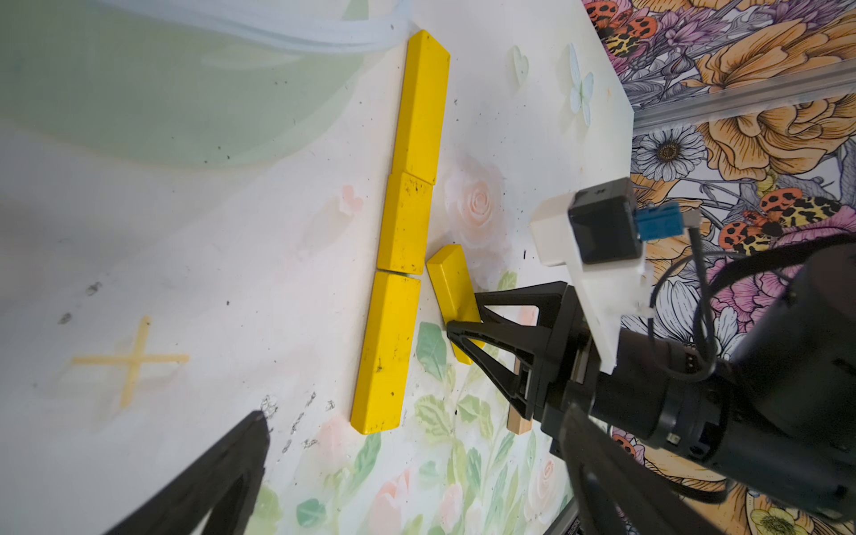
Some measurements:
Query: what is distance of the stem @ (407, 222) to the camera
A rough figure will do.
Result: ~19 cm.
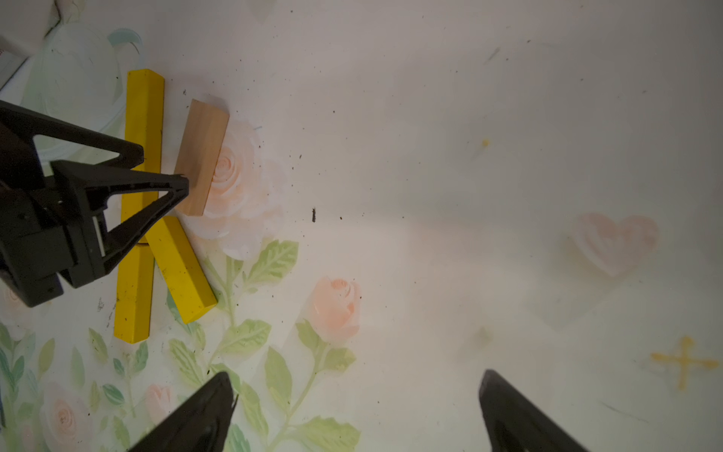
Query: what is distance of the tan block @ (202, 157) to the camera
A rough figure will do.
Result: ~23 cm.
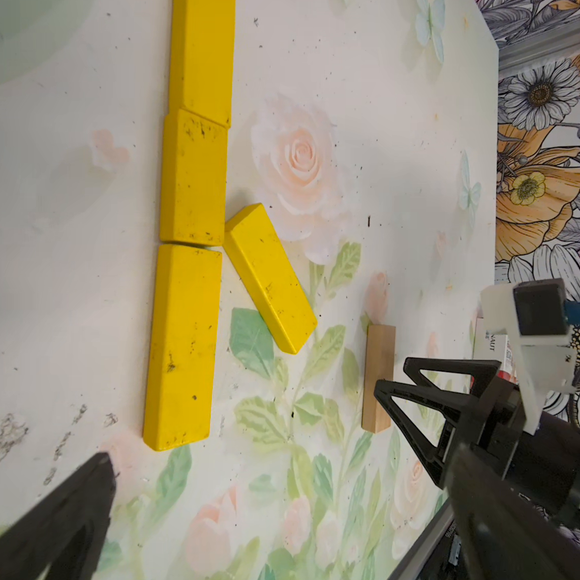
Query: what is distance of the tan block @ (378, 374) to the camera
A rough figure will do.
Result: ~30 cm.
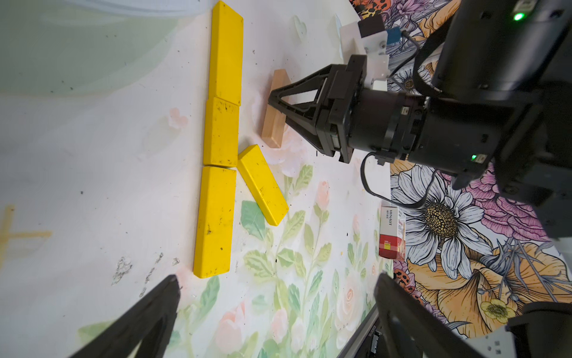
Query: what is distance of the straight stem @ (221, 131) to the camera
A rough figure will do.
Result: ~18 cm.
